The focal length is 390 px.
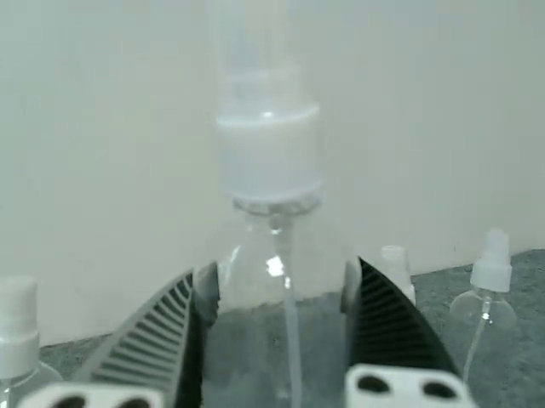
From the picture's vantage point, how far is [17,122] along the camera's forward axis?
252 mm

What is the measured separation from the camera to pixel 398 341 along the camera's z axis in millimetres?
81

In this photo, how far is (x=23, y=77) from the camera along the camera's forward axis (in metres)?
0.241

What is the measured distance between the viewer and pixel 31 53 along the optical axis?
23.7cm

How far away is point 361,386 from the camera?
0.069m

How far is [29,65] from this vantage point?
0.239 metres

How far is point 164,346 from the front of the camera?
84 millimetres
